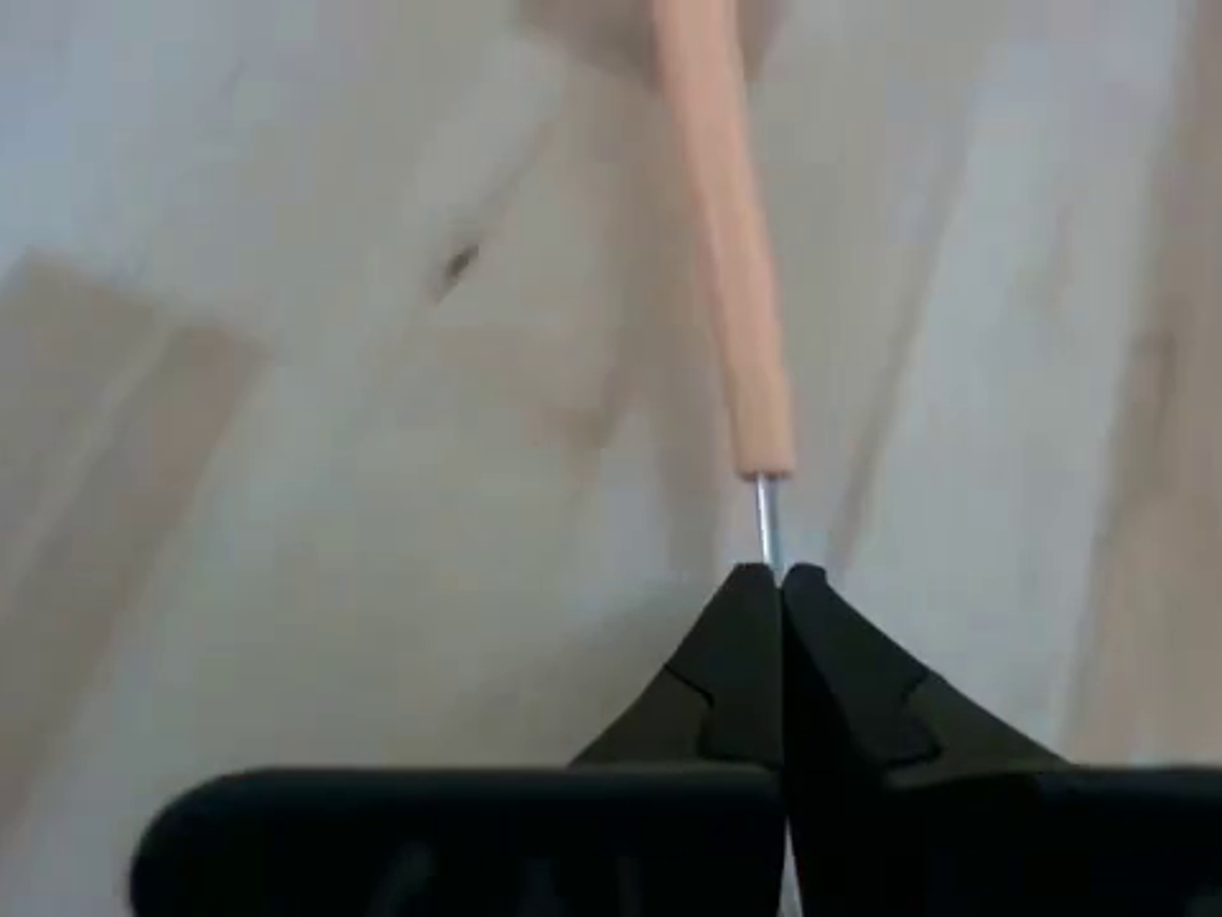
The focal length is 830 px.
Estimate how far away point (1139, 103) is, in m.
0.175
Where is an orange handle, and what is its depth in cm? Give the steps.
Pixel: (696, 100)
Endpoints: (697, 241), (765, 232)
Size in the image = √((765 - 697)² + (241 - 232)²) = 69 px
Real size ≈ 1.1 cm
Distance from the camera = focal length · real size / size in the image = 830 · 1.1 / 69 = 13.2 cm
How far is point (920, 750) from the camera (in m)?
0.061
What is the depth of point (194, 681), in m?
0.107
